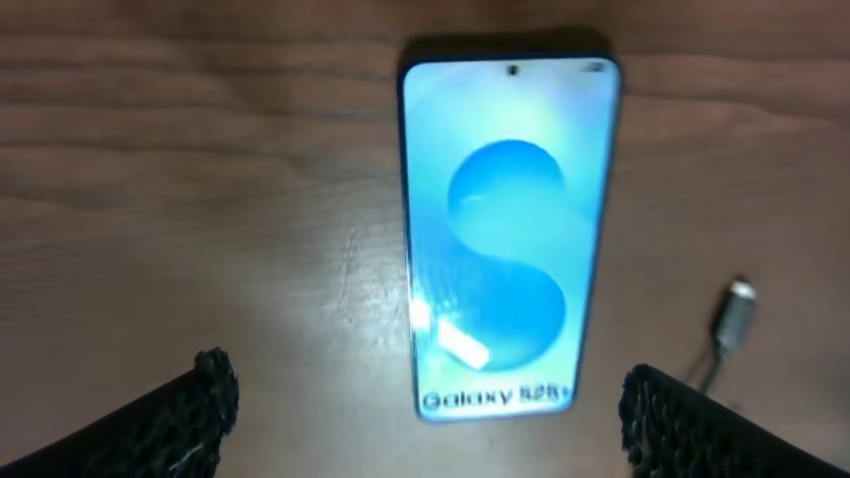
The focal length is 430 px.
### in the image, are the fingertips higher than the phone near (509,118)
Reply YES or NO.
NO.

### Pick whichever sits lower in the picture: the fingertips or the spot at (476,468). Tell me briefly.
In the picture, the spot at (476,468) appears lower than the fingertips.

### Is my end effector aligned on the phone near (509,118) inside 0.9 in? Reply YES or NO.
NO

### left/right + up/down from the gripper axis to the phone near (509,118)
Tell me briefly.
You'd move 1.1 in to the right and 1.8 in up.

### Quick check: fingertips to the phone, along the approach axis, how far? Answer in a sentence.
Projected onto the approach axis, the distance from the fingertips to the phone comes to 3.0 in.

